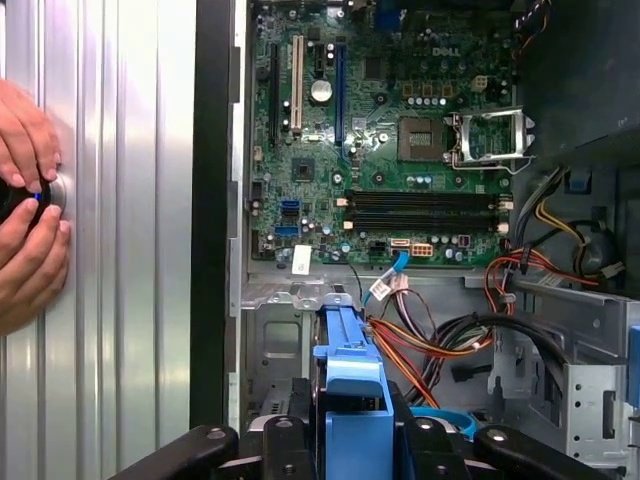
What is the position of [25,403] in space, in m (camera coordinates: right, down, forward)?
(-0.296, 0.159, 0.393)

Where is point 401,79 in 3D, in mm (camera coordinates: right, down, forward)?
(77, -156, 370)

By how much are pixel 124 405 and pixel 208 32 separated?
35.8cm

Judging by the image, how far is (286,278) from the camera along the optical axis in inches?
14.67

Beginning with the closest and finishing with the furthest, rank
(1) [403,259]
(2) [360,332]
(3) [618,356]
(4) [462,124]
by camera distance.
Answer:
(2) [360,332], (3) [618,356], (1) [403,259], (4) [462,124]

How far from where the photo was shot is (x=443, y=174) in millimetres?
372

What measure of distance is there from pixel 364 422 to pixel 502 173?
0.321 meters

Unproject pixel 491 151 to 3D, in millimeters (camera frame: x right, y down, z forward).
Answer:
(161, -88, 369)

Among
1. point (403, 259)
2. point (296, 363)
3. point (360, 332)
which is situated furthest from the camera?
point (296, 363)

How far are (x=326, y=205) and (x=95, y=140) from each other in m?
0.241

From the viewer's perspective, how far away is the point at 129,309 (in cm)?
39.4

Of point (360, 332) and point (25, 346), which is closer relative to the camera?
point (360, 332)

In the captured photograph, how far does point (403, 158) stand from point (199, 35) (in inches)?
8.44

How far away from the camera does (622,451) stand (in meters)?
0.229

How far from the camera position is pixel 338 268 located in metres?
0.376

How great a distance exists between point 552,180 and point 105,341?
455mm

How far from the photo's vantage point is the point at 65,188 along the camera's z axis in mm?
390

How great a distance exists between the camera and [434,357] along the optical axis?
1.074ft

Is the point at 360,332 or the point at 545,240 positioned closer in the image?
the point at 360,332

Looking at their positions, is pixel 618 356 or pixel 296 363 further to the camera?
pixel 296 363

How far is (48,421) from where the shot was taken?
0.393 metres

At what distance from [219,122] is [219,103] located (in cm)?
1.0

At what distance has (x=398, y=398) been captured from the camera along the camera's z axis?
133 millimetres
